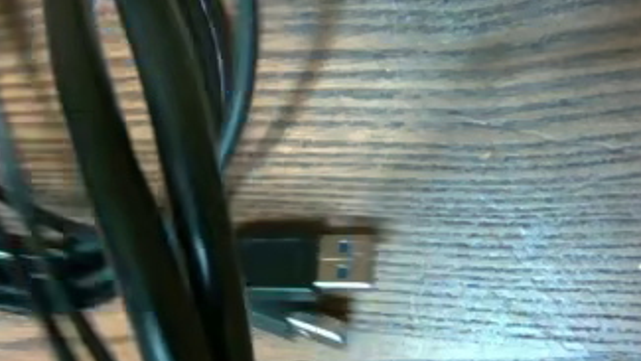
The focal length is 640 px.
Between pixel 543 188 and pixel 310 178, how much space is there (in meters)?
0.05

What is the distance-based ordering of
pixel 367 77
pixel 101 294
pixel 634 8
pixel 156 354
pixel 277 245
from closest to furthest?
pixel 156 354 → pixel 634 8 → pixel 367 77 → pixel 277 245 → pixel 101 294

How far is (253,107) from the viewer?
14.8 centimetres

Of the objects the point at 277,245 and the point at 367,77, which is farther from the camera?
the point at 277,245

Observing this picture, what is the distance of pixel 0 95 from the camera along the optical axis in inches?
6.76

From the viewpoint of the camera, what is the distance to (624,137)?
0.408ft

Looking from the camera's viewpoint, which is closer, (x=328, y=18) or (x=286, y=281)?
(x=328, y=18)

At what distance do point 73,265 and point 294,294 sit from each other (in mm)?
66

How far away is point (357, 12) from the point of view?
0.13 metres

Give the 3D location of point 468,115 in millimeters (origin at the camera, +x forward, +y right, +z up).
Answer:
(132, 30, 13)

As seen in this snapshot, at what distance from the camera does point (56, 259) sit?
0.18m

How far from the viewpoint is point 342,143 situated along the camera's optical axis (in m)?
0.14

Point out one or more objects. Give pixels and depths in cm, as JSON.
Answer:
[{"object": "silver-tipped USB plug", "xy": [316, 257], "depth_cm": 15.7}]

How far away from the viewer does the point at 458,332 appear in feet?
0.50

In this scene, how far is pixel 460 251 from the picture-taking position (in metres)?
0.14

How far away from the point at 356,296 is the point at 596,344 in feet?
0.18

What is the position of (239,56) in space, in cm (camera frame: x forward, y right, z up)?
(14.3, -1.8, 2.8)

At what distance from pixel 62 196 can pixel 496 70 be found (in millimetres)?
122
